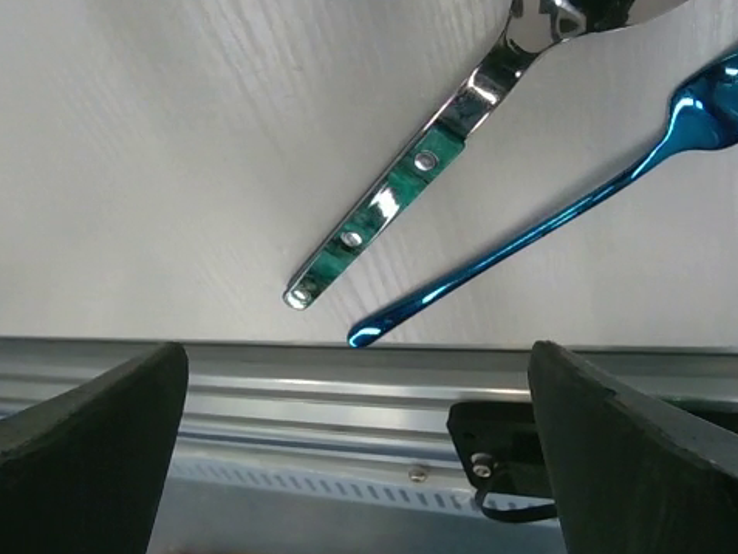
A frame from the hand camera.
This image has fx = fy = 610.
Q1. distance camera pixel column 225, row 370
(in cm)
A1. Around 32.7 centimetres.

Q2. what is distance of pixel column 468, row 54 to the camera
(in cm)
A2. The camera is 16.4 centimetres from pixel column 468, row 54.

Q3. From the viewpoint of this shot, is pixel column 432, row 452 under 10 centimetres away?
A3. no

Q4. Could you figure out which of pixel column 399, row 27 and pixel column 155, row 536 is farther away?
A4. My answer is pixel column 155, row 536.

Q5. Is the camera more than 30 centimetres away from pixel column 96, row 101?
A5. no

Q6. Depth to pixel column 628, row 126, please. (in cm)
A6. Approximately 16.6 centimetres.

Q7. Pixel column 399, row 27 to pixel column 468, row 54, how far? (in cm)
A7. It's about 2.0 centimetres.

